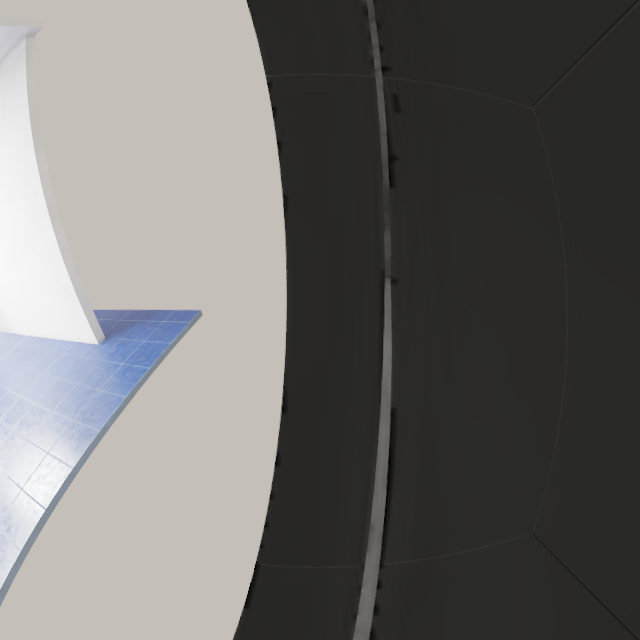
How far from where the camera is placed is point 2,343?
2.52 m

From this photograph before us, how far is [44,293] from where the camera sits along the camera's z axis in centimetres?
212.9

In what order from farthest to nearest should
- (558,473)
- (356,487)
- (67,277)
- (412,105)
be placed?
(67,277) → (412,105) → (356,487) → (558,473)

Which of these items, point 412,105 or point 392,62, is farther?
point 392,62

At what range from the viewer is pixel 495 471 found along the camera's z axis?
0.300ft

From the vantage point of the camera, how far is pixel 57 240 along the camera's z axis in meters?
1.78

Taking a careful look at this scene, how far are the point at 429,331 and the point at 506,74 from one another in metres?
0.25

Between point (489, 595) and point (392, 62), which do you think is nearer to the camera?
point (489, 595)

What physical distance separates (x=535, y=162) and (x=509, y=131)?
23 millimetres

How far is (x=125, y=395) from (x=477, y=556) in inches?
83.92

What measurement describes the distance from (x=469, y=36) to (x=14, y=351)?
4.18 m

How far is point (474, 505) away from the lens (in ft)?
0.35

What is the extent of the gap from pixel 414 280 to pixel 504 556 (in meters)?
0.42

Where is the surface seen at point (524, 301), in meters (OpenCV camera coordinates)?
(0.062, -0.006, 0.081)

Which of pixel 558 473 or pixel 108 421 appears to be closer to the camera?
pixel 558 473

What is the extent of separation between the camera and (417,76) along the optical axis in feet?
0.82

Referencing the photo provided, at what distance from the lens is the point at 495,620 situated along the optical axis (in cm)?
5.4

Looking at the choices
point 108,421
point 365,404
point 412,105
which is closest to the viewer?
point 365,404

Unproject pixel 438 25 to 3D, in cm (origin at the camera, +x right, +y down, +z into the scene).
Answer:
(7.5, -18.6, 12.6)

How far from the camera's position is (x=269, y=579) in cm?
1.6

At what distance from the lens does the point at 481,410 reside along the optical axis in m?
0.12

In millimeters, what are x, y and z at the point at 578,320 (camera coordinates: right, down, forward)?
(56, 0, 52)
